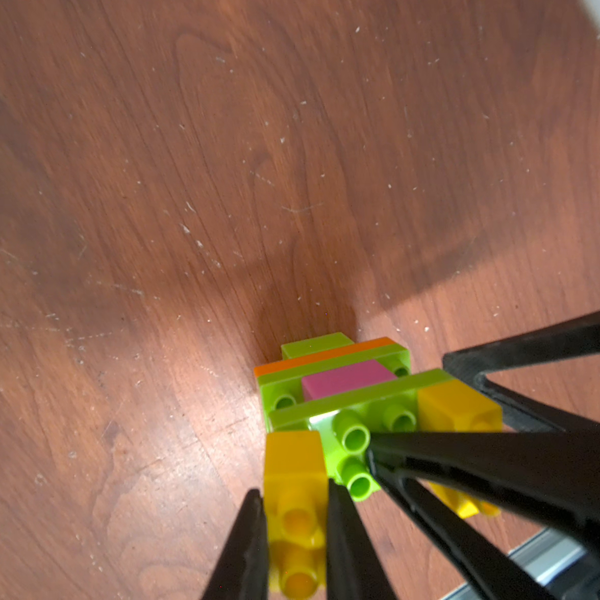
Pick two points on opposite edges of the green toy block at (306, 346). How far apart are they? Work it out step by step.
Actual size ≈ 3.4 cm
Edge pixels: (282, 352), (348, 337)
Size in the image = sqrt((348 - 282)^2 + (352 - 337)^2) = 68 px
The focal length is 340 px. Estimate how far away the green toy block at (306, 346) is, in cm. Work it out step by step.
Depth = focal length * actual size / size in the image = 340 * 3.4 / 68 = 17.0 cm
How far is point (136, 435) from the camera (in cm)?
16.5
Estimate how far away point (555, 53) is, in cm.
17.7
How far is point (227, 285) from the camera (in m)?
0.160
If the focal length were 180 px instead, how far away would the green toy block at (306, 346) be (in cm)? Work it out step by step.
Depth = focal length * actual size / size in the image = 180 * 3.4 / 68 = 9.0 cm
